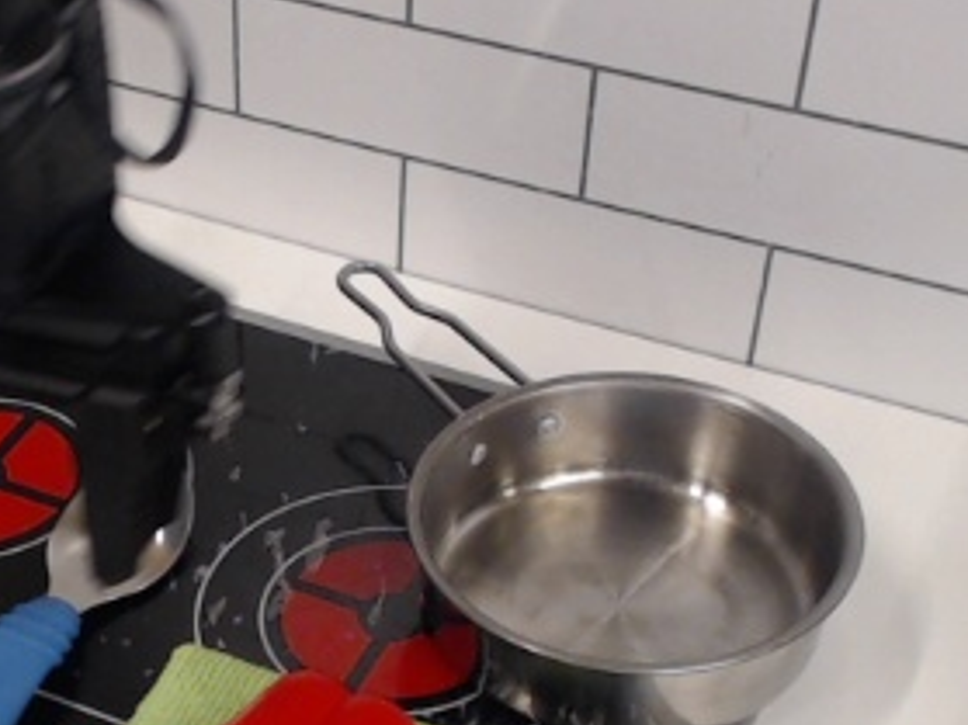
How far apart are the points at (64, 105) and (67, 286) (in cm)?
3.3
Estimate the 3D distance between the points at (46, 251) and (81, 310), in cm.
1.5
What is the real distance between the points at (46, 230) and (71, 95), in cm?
2.5
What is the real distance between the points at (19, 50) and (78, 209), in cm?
4.5
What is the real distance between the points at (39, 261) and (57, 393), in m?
0.03
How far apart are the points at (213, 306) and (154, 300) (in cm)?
1.1
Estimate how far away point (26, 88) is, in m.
0.37
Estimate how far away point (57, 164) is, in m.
0.39
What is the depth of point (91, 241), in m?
0.41
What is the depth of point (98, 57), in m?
0.40
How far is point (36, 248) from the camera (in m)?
0.40
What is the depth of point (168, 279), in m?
0.40
